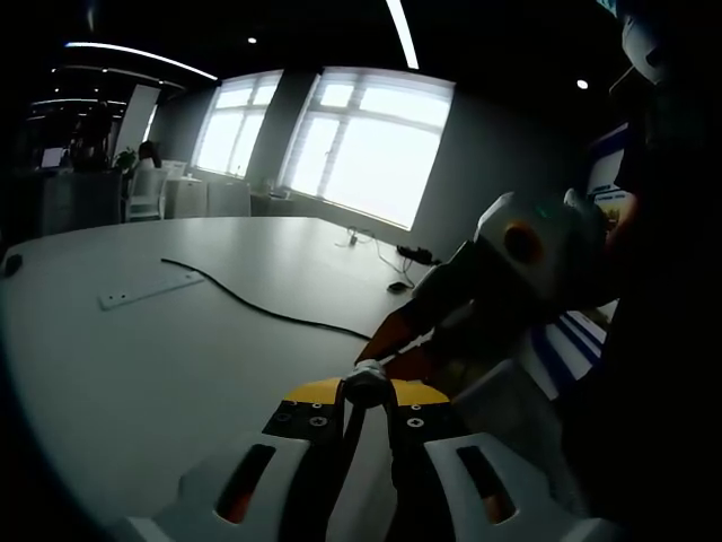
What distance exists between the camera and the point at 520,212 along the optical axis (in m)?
0.120

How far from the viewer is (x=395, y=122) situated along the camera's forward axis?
230.7 centimetres

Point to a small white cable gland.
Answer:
[369,366]

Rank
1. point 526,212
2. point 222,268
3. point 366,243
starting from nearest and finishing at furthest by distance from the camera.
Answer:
1. point 526,212
2. point 222,268
3. point 366,243

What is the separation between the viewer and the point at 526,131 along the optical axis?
1707 mm

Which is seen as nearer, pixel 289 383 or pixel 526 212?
pixel 526 212

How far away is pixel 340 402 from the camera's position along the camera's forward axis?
3.52 inches

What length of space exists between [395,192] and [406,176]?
21.6 cm

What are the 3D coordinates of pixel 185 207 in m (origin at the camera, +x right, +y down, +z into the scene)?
(-2.715, -1.005, 2.767)

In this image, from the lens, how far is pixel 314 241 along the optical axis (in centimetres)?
127.7

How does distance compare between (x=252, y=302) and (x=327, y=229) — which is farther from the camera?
(x=327, y=229)

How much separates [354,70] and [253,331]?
3353 millimetres

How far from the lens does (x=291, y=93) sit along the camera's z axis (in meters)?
2.589

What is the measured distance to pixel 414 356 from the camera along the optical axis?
154mm

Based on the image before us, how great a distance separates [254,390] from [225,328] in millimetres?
158

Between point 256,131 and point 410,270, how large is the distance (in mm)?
3322

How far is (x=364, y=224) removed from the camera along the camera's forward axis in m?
2.567

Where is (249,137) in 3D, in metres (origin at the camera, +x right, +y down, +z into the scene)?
(-1.813, -2.149, 3.005)
